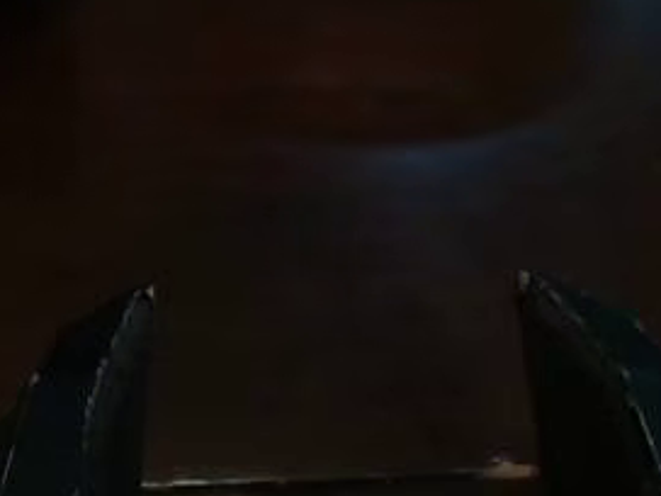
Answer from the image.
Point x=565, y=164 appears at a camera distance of 256 mm.
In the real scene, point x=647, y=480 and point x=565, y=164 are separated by 187 mm, point to point.
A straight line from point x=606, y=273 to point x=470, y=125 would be 55 mm long.
